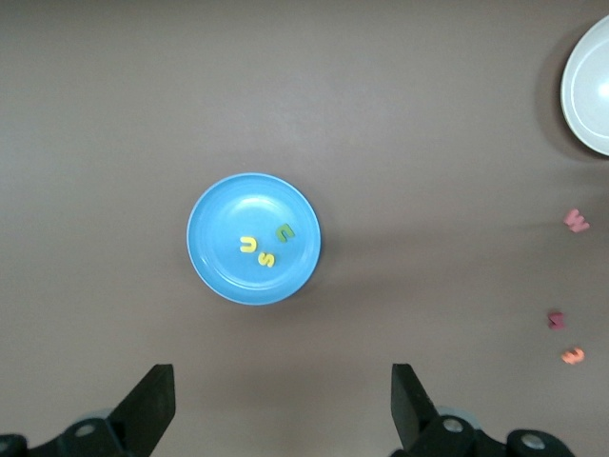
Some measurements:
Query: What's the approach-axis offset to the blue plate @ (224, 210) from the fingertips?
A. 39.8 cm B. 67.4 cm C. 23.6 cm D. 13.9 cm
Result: A
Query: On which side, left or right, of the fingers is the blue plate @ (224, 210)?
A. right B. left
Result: B
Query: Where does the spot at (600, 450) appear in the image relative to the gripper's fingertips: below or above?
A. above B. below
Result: B
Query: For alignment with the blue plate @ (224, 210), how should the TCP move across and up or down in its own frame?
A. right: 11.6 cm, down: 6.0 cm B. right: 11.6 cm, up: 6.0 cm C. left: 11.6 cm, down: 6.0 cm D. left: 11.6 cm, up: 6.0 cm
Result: D
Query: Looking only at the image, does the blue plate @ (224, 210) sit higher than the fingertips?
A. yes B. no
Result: A
